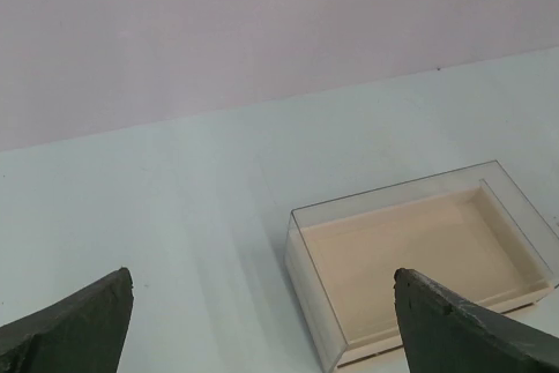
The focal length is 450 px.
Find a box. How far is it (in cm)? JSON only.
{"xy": [463, 228], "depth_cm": 49.3}
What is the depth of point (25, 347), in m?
0.085
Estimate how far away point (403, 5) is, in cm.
58.0
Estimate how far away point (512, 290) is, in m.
0.454
